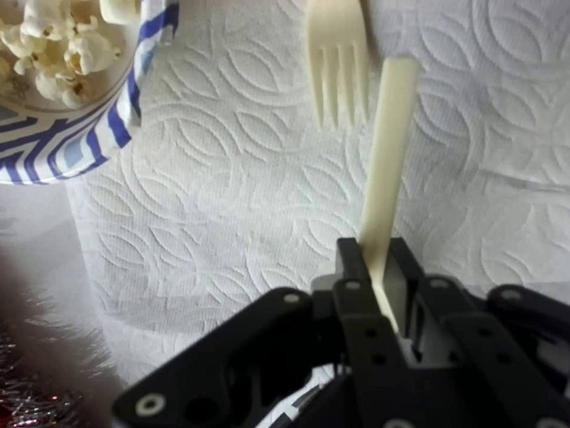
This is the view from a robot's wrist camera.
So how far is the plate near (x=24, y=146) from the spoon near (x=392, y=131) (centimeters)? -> Roughly 15.0 cm
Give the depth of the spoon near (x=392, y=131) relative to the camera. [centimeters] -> Roughly 14.3 cm
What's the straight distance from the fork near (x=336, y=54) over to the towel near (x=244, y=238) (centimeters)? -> Roughly 9.4 cm
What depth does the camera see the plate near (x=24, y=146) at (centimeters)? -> Roughly 18.5 cm
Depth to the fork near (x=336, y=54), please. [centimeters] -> Roughly 17.8 cm
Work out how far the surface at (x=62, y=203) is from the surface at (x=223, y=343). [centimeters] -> Roughly 16.0 cm
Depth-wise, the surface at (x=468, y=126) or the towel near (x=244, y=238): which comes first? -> The surface at (x=468, y=126)
